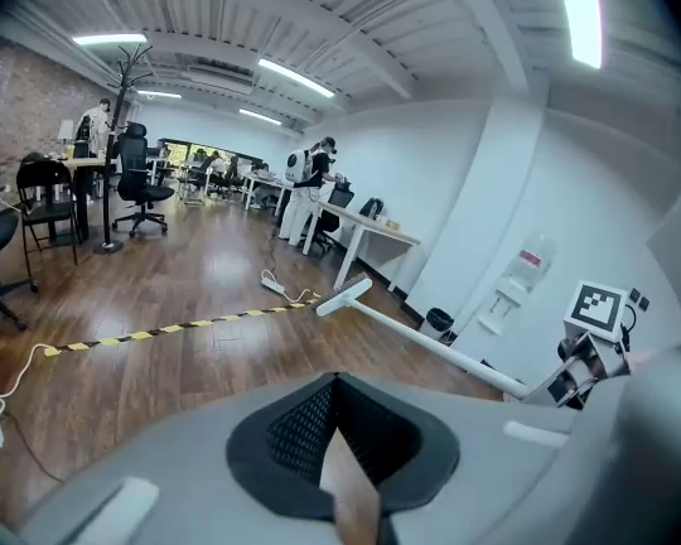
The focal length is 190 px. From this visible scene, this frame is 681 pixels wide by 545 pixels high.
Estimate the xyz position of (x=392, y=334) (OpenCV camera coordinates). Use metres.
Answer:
(0.464, 0.547, 1.598)

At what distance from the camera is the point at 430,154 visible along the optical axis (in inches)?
84.19

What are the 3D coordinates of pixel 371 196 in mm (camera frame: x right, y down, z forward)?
(502, -1235, 2966)

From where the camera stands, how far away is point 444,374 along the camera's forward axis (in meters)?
1.331

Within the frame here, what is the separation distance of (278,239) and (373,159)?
2053mm

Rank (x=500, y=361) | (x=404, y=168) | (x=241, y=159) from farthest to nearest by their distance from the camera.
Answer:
(x=241, y=159), (x=404, y=168), (x=500, y=361)

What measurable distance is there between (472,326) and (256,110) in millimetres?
7385

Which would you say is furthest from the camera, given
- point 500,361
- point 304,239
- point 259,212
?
point 259,212

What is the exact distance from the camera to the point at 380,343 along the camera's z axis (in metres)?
1.422

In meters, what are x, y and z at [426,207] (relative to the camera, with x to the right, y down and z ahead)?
(1.070, -0.810, 2.211)

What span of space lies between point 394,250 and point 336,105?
345.4cm

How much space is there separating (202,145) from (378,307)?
672.9 centimetres

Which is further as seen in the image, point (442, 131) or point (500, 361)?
point (442, 131)

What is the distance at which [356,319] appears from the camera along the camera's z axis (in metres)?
1.606

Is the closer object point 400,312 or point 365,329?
point 365,329

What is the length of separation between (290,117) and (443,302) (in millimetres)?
7027

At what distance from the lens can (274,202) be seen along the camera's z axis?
14.931 ft

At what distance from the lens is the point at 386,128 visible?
2.713 meters

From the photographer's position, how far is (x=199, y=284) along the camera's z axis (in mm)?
1217

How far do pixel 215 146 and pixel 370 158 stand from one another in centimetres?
497.7

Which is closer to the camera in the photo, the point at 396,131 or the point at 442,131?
the point at 442,131

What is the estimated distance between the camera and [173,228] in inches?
71.41

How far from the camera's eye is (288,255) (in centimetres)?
235.2
